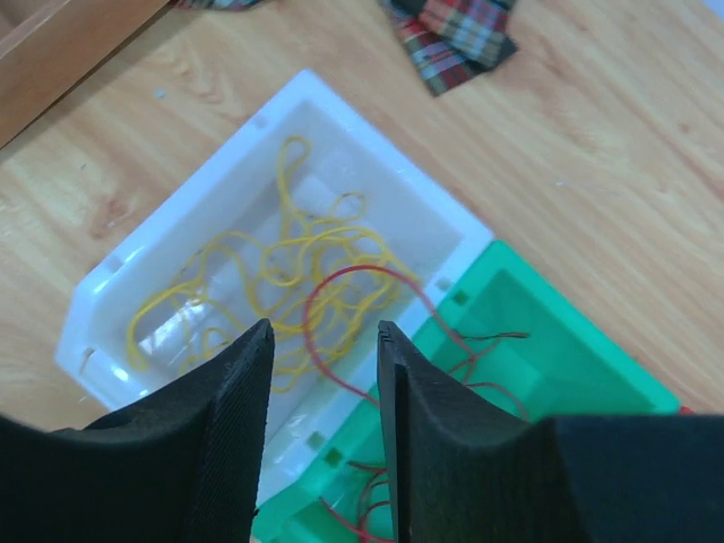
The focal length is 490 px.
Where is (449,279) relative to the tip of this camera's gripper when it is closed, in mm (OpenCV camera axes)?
(51, -15, 76)

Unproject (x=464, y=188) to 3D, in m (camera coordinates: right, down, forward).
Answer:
(0.066, -0.054, 0.319)

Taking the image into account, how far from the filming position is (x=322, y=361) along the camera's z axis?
276 mm

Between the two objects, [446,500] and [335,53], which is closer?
[446,500]

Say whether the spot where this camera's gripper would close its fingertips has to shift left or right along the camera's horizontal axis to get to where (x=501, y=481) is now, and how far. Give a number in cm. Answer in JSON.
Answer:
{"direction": "right", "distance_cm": 2.3}

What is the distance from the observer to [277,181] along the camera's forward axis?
0.29m

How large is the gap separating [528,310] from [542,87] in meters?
0.18

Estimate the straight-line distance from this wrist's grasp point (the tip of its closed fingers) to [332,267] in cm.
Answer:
13.8

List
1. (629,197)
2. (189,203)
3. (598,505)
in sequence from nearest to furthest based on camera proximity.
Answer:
(598,505) < (189,203) < (629,197)

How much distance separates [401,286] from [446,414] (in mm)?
193

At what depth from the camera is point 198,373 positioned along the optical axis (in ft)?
0.32

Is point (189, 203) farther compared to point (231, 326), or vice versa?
point (231, 326)

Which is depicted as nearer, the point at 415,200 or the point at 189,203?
the point at 189,203

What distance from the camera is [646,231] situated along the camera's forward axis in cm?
34.0

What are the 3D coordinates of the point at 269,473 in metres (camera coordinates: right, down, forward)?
(-0.039, 0.086, 0.205)

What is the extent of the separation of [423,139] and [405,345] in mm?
227

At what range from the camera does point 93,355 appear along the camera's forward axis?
0.22 m

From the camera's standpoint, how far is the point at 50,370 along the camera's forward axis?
0.842 ft

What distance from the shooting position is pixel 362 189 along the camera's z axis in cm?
26.2

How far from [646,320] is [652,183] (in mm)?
97

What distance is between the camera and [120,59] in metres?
0.29

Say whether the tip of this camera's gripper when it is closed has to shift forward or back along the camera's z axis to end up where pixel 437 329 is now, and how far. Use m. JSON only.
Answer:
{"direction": "forward", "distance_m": 0.071}

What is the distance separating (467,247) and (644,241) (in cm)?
18.1

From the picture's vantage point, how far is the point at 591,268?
12.89 inches

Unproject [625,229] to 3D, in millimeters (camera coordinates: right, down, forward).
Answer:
(180, -29, 337)

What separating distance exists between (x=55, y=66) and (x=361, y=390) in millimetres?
231

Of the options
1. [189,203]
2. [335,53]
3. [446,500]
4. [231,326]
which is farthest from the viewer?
[335,53]
